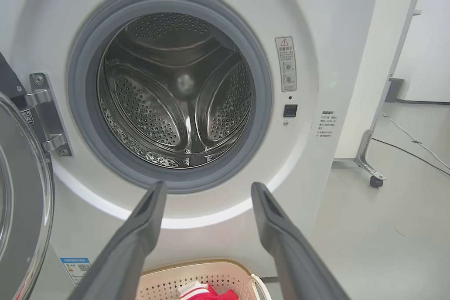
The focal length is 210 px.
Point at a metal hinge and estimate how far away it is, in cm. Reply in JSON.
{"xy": [50, 133], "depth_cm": 36.0}
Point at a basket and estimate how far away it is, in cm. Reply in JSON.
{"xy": [161, 284], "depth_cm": 48.6}
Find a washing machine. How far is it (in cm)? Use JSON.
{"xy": [228, 80], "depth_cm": 67.7}
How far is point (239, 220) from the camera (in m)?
0.453
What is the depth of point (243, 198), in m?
0.443
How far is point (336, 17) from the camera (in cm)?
27.6
